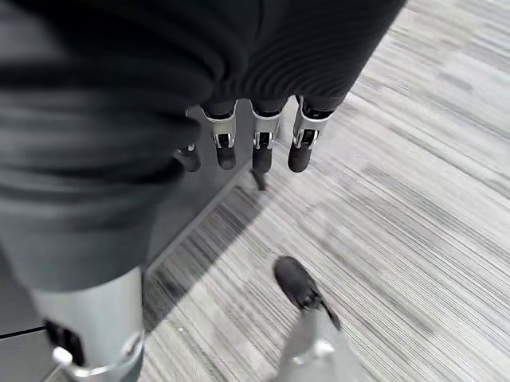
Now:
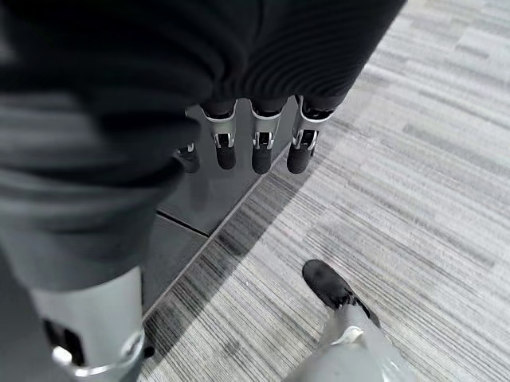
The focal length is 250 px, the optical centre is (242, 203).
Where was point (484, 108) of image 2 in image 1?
[455, 153]
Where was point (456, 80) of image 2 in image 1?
[431, 116]
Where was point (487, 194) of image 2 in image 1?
[441, 255]
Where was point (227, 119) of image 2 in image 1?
on the gripper
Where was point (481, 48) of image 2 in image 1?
[466, 78]
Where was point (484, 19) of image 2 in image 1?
[476, 42]
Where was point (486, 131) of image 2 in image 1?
[453, 181]
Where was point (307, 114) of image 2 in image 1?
on the gripper
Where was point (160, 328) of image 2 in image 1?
hidden
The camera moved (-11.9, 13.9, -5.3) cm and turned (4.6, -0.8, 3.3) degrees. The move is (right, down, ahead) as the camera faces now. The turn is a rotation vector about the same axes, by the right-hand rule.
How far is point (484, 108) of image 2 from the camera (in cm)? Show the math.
Same point in image 1: (455, 153)
Lens distortion: small
Corrected for the turn = (455, 153) rotated by (-4.6, 0.8, -3.3) degrees = (455, 161)
Shift in y = 161 - 108 = 53 px
Pixels from centre = 161 - 203 = -42 px
Depth = (focal length × move down - pixels from centre × move ahead) / shift = (250 × 13.9 - (-42) × (-5.3)) / 53 = (3475 - 222.6) / 53 = 3252.4 / 53 = 61.4 cm
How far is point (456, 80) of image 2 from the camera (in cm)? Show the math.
Same point in image 1: (431, 116)
Lens distortion: small
Corrected for the turn = (431, 116) rotated by (-4.6, 0.8, -3.3) degrees = (427, 127)
Shift in y = 127 - 80 = 47 px
Pixels from centre = 127 - 203 = -76 px
Depth = (focal length × move down - pixels from centre × move ahead) / shift = (250 × 13.9 - (-76) × (-5.3)) / 47 = (3475 - 402.8) / 47 = 3072.2 / 47 = 65.4 cm
